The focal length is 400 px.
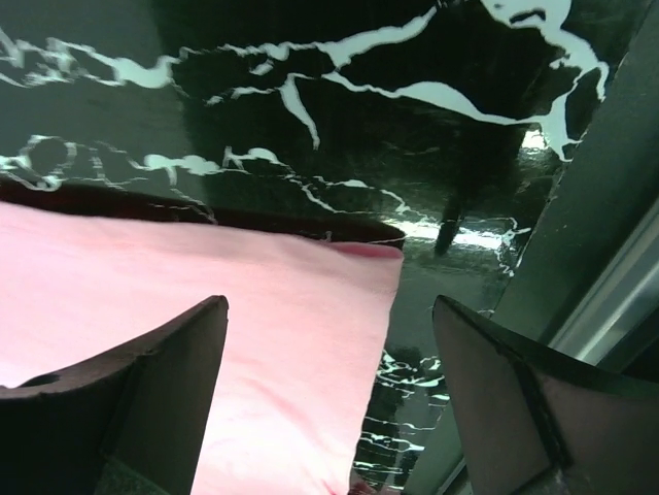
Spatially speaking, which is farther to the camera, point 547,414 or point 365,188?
point 365,188

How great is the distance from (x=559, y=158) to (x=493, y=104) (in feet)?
0.088

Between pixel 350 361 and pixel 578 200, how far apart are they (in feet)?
0.456

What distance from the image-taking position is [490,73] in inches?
4.15

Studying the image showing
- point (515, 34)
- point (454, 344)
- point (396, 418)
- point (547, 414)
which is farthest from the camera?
point (396, 418)

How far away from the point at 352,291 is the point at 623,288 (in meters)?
0.105

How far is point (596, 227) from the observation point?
0.136 m

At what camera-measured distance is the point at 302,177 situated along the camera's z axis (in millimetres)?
141

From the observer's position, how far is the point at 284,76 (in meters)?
0.117

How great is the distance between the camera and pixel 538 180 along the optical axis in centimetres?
12.5

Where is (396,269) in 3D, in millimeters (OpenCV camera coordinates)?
(25, 7, 163)

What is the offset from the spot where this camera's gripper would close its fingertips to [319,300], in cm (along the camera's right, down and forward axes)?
(-0.5, 0.3, 3.9)

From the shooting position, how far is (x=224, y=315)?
146 millimetres

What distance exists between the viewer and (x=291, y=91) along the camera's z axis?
119 mm

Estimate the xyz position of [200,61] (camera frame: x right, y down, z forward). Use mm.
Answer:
(-39, -56, 118)

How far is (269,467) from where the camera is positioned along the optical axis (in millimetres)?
395

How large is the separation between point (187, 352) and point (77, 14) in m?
0.102

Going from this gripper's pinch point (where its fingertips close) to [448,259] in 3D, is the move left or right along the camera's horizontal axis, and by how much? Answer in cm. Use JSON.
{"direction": "right", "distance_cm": 4.6}

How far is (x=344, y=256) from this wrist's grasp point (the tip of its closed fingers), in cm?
2.3

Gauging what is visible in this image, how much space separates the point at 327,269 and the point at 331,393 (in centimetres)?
11.6

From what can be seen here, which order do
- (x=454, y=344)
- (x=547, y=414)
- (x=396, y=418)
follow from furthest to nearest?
1. (x=396, y=418)
2. (x=454, y=344)
3. (x=547, y=414)

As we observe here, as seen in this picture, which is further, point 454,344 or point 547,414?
point 454,344

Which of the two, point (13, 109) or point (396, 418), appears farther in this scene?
point (396, 418)

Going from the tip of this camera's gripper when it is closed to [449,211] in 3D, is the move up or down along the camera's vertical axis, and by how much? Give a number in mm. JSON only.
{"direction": "up", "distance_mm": 33}

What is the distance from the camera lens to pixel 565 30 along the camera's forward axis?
0.096m

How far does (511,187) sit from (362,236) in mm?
55

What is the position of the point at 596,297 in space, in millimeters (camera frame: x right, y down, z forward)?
(106, 18, 161)
